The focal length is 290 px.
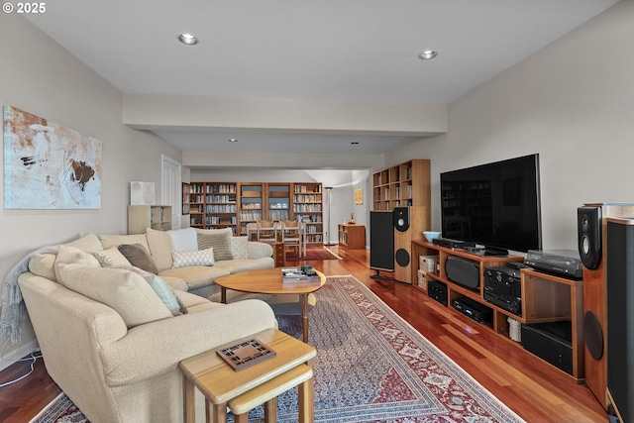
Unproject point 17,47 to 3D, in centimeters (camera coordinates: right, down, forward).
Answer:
(-217, -119, 212)

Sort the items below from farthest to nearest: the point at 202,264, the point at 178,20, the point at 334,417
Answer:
the point at 202,264, the point at 178,20, the point at 334,417

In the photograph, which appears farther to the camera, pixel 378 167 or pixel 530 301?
pixel 378 167

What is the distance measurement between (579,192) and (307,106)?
295 centimetres

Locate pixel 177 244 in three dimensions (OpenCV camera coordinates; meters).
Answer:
(-1.77, 0.41, 3.72)

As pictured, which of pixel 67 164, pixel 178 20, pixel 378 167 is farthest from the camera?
pixel 378 167

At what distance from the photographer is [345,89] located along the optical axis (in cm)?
352

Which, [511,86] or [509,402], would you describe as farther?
[511,86]

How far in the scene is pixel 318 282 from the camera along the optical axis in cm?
265

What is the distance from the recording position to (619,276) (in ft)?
4.71

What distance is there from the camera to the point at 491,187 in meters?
2.91

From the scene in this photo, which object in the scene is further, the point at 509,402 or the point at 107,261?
the point at 107,261

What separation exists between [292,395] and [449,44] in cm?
296

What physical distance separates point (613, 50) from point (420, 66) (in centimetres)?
141

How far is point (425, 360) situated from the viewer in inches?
84.1

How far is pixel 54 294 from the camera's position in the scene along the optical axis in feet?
4.85

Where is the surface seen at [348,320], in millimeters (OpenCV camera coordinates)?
(309, 1080, 2904)

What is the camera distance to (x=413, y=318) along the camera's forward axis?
2969 mm

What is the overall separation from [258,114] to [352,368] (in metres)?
3.08

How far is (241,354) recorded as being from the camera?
1.20m

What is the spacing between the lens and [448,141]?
162 inches

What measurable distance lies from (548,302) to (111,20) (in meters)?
3.97

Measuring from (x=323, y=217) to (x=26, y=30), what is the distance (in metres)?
7.62
